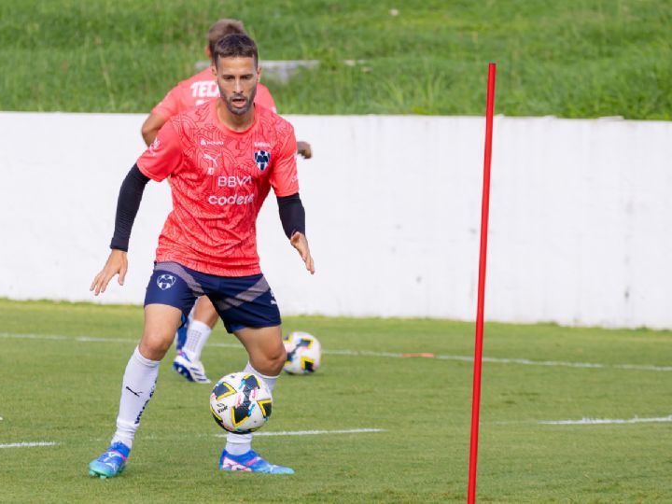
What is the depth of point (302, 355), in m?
23.02
